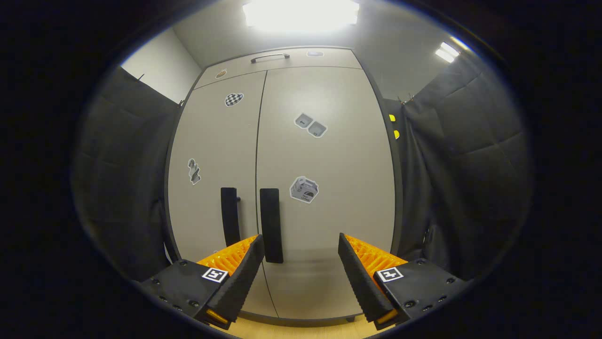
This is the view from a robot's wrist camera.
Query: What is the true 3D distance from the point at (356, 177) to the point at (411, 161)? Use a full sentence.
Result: The vector from the point at (356, 177) to the point at (411, 161) has a length of 235 millimetres.
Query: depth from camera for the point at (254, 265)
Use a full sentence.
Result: The point at (254, 265) lies at roughly 106 millimetres from the camera.
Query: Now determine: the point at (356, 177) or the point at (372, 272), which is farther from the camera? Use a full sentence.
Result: For the point at (356, 177) versus the point at (372, 272), the deeper object is the point at (356, 177).
